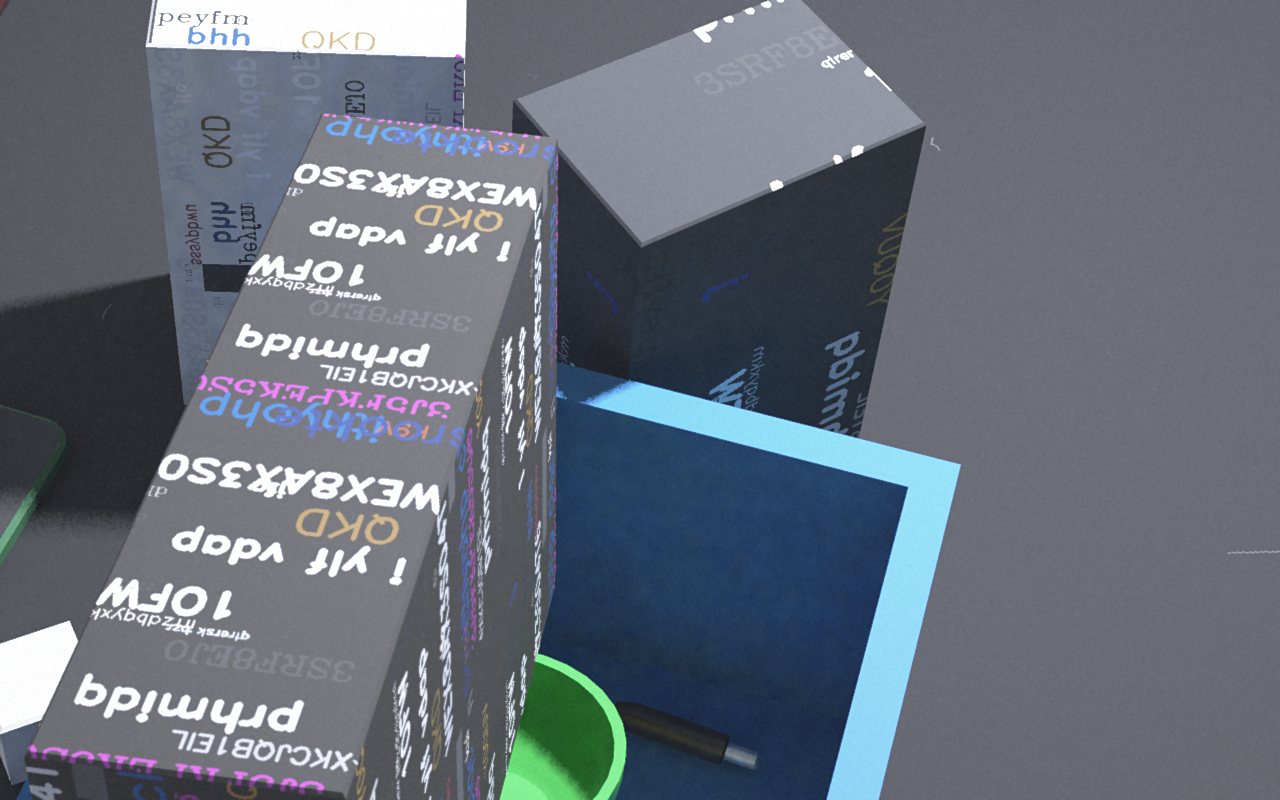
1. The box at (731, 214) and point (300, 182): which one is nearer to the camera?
point (300, 182)
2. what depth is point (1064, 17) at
around 999 millimeters
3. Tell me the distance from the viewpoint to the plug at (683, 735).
around 752 millimeters
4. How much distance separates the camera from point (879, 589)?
around 718 millimeters
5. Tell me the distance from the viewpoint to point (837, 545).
around 709 millimeters
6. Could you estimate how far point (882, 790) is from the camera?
around 758 millimeters
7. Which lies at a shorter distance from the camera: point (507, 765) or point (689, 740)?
point (507, 765)
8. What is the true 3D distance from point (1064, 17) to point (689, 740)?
around 389 millimeters
